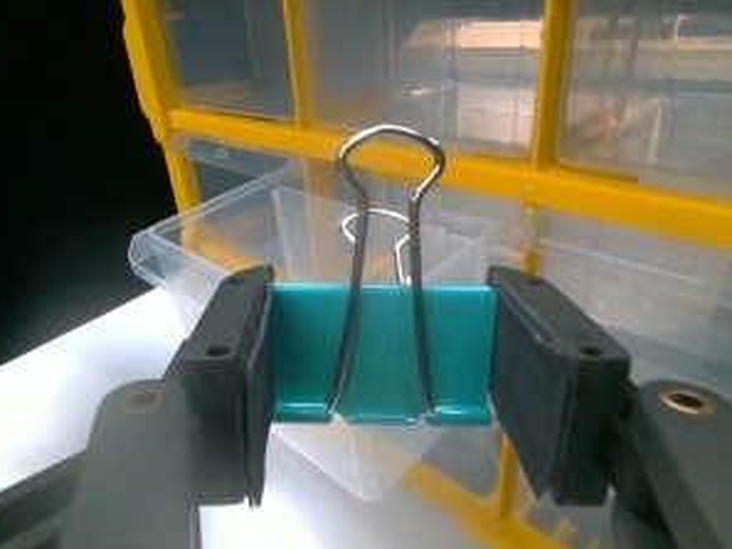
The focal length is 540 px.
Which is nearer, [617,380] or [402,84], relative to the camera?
[617,380]

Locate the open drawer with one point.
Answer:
(242, 259)

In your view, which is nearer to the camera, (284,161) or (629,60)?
(629,60)

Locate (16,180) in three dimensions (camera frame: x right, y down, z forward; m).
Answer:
(-0.619, -0.166, 0.904)

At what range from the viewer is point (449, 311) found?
9.6 cm

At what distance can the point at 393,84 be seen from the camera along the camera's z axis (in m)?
0.23

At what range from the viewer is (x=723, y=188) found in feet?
0.54

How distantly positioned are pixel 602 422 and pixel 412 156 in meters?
0.17

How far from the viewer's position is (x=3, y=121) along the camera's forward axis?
2.848ft

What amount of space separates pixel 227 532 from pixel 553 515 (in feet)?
0.59

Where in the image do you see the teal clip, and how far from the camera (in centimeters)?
[378, 350], 9.5 centimeters

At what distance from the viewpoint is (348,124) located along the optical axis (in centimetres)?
25.3

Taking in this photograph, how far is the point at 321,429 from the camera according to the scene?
7.62 inches

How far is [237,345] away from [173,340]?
1.441 feet

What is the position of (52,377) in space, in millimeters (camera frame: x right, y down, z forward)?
(-269, 89, 442)

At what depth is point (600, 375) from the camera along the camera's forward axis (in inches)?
2.82

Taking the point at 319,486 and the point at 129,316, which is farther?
the point at 129,316

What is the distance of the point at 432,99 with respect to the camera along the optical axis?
0.22 metres

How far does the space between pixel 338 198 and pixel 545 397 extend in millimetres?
205
